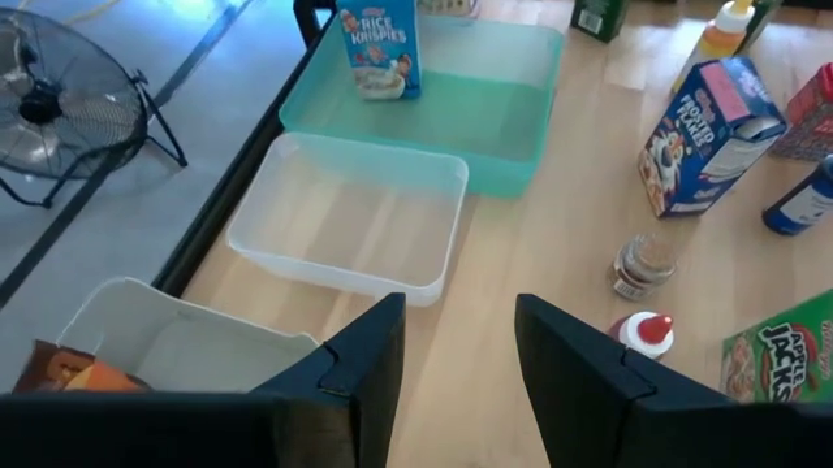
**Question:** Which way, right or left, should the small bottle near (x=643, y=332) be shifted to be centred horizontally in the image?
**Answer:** left

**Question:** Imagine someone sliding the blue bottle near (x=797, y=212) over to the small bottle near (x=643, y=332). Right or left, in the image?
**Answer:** left

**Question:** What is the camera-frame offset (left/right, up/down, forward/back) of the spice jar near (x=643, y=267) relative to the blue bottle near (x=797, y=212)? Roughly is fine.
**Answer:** left: 15 cm / down: 4 cm / back: 3 cm

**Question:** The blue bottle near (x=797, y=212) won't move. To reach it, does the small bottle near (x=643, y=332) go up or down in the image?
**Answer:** up

